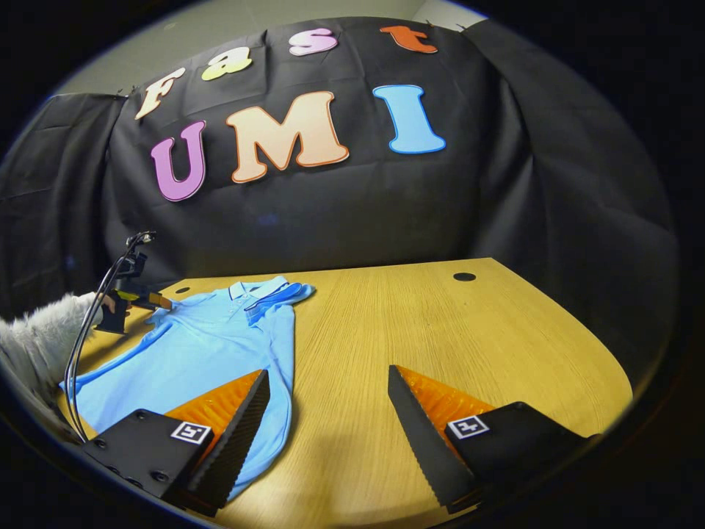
checking depth order, the table seen at x=504, y=322 or the spot at x=304, y=430 nearer the camera?
the spot at x=304, y=430
Please report the distance between the lens and the spot at x=215, y=339.
33.8 cm
How far into the scene is the spot at x=272, y=265, counting from the camera?
72.5 cm
In this photo, does the spot at x=432, y=292 lie less than 100 cm from the point the shot was taken from? (yes/no)
yes
I want to know how far the spot at x=197, y=202 is from the camera.
64.1 cm
How far away does the spot at x=315, y=439 sit from the point where this was shot?
15.0 cm
How far from the camera would you say the spot at x=300, y=233 is?
67.6 cm
Between the spot at x=315, y=439 and the table seen at x=504, y=322, how far is it?
30.3 cm
